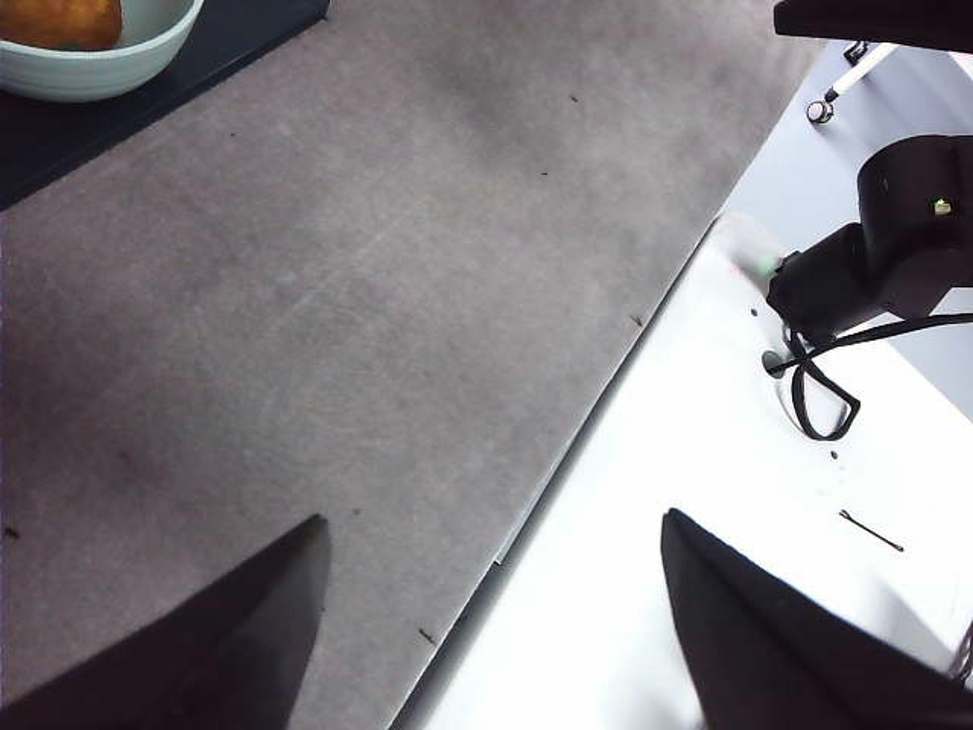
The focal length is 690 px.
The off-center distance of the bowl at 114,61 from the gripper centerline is 15 centimetres to the left.
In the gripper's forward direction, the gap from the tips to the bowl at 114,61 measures 18 centimetres.
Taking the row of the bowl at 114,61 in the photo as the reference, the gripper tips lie below it.
